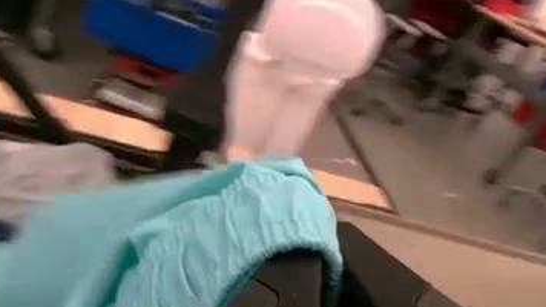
camera depth of the turquoise garment at (299, 237)	9 cm
range pixel (451, 9) to pixel (264, 255)	465 cm
pixel (307, 287)/pixel (451, 9) farther from lens	pixel (451, 9)
spatial distance pixel (545, 177) to the turquoise garment at (299, 237)	387 cm
